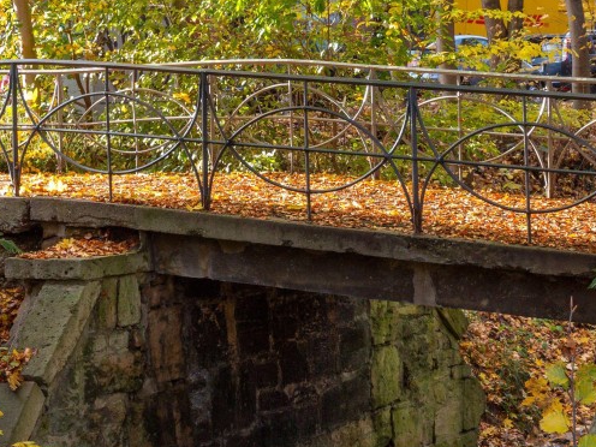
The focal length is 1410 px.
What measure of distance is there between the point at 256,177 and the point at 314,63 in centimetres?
139

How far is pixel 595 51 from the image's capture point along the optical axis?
20.7 m

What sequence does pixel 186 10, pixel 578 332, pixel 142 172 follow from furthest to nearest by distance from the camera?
pixel 578 332, pixel 186 10, pixel 142 172

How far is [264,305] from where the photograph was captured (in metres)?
12.0

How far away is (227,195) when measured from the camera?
10914mm

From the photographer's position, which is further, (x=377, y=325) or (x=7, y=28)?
(x=7, y=28)

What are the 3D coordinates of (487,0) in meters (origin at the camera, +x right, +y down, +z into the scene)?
(2.37, -2.79, 17.43)

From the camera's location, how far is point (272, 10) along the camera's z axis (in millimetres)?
14042

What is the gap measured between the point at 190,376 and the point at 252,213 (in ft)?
5.61

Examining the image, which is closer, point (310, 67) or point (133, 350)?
point (133, 350)

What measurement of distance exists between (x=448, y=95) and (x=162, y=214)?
2.36 meters

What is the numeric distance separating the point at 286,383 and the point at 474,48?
176 inches

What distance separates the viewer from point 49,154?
12.5 meters

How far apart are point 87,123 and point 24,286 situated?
2479 mm

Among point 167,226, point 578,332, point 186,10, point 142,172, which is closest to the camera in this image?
point 167,226

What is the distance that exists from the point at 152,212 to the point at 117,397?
1394 mm

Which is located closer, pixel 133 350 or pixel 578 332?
pixel 133 350

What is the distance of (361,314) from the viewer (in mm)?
13133

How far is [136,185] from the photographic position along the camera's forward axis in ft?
37.9

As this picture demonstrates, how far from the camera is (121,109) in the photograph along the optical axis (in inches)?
517

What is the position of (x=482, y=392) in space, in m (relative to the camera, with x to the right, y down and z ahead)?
(1.92, 1.75, 14.71)

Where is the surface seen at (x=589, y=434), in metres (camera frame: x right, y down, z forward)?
(0.76, 0.55, 3.70)

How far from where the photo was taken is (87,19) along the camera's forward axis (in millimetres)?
15444
